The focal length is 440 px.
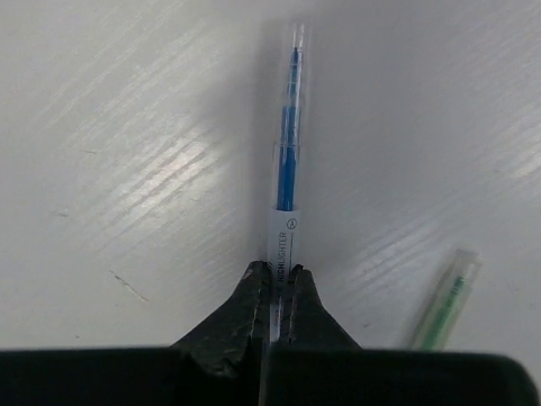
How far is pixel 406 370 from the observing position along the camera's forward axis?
0.032 m

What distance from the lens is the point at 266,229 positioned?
0.148 metres

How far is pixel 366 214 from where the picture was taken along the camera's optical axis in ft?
0.476

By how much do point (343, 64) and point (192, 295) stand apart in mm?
92

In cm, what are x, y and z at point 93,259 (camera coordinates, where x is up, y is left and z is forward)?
(-1.9, 6.0, 15.4)

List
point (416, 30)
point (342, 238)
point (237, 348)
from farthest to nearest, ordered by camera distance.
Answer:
1. point (342, 238)
2. point (416, 30)
3. point (237, 348)

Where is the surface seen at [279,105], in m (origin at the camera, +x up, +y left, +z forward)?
(0.029, -0.003, 0.136)

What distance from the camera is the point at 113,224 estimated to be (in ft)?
0.490

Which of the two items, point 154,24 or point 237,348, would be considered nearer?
point 237,348

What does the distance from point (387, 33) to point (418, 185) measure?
0.047m

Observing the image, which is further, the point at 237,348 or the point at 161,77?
the point at 161,77

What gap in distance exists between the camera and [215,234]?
14.9 centimetres

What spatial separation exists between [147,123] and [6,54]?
0.043 meters

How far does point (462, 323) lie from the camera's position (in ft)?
0.515

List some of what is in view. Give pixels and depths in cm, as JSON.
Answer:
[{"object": "blue pen", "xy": [287, 158], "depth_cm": 13.9}, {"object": "green pen", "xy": [444, 305], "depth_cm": 15.5}]

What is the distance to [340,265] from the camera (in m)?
0.151

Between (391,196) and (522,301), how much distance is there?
0.066 meters

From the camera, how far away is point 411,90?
0.133m
